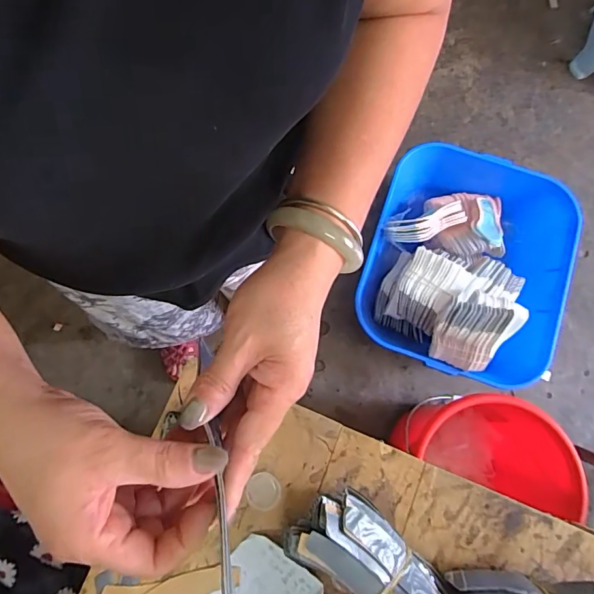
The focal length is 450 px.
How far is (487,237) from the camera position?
1.225 metres

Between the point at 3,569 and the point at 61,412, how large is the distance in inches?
23.21

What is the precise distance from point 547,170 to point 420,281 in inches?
27.19

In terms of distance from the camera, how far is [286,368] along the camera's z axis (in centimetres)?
26.1

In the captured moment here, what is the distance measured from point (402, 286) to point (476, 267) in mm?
203

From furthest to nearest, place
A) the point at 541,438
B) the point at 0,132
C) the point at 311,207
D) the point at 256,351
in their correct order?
1. the point at 541,438
2. the point at 311,207
3. the point at 256,351
4. the point at 0,132

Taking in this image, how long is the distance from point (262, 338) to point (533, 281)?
1193 mm

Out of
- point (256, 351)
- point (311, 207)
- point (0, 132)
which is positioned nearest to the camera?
point (0, 132)

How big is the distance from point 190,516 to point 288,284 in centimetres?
13.9

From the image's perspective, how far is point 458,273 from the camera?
1175mm

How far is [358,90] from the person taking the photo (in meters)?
0.298

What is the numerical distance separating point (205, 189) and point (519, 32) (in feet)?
5.817

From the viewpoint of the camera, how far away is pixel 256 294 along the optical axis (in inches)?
10.31

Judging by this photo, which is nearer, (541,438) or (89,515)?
(89,515)

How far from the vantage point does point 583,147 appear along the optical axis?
4.937 ft

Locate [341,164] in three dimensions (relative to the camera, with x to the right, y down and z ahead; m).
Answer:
(0.028, -0.089, 0.302)

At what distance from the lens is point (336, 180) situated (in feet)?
0.986

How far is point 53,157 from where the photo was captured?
7.21 inches

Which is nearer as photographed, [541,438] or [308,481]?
[308,481]

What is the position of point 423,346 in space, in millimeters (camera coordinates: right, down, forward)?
(344, 132, 1287)

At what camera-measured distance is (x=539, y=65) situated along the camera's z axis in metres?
1.535

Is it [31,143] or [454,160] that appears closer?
[31,143]

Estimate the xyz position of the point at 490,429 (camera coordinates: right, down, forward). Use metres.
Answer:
(0.474, 0.327, 1.183)
